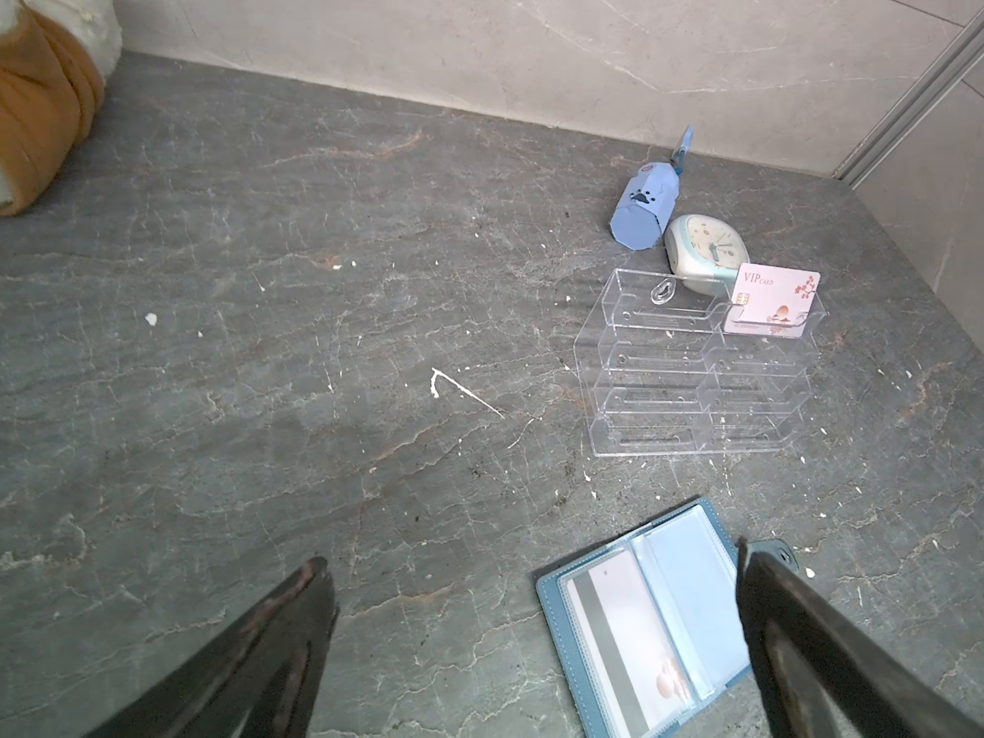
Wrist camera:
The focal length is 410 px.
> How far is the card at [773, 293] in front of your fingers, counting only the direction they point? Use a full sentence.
Only counting the approach direction, the card at [773, 293] is forward of the fingertip plane by 27.3 cm.
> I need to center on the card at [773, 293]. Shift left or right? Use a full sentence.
Horizontally, the card at [773, 293] is offset from the gripper to the right.
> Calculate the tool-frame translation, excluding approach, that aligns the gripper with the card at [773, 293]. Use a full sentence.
To center the card at [773, 293] on the tool axis, the gripper moves 20.3 cm right and 3.0 cm down.
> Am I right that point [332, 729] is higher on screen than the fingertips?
No.
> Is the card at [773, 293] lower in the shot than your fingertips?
No.
